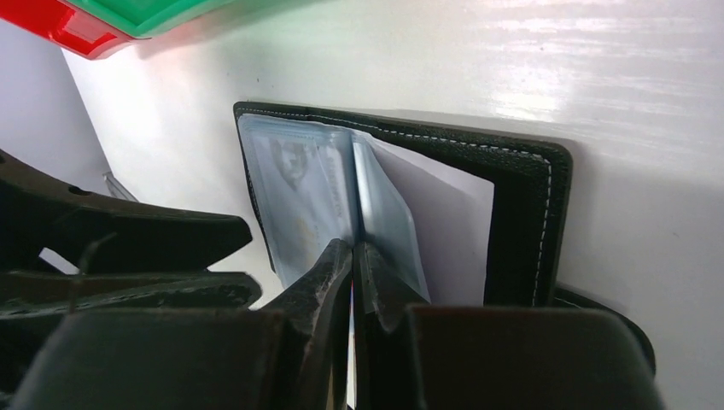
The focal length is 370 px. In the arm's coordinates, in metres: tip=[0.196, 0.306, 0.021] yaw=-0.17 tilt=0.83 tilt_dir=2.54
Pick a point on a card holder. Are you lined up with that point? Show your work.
Card holder: pixel (521, 221)
Where the gripper would land if it went straight down: (352, 248)
Error right in the picture ≈ 0.057 m
Error up in the picture ≈ 0.037 m
Picture right, in the arm's axes = (cos(yaw), sin(yaw)) = (cos(-0.17), sin(-0.17)) = (0.986, -0.169)
Picture up, in the arm's axes = (-sin(yaw), cos(yaw)) = (0.169, 0.986)
Move = error right · picture right + error up · picture up = 0.057 · (0.986, -0.169) + 0.037 · (0.169, 0.986) = (0.062, 0.027) m
New position = tip + move = (0.196, 0.306) + (0.062, 0.027) = (0.258, 0.333) m
Distance to move = √(0.062² + 0.027²) = 0.068 m
Lined up (within 0.02 m)? 0.068 ≥ 0.02, so no
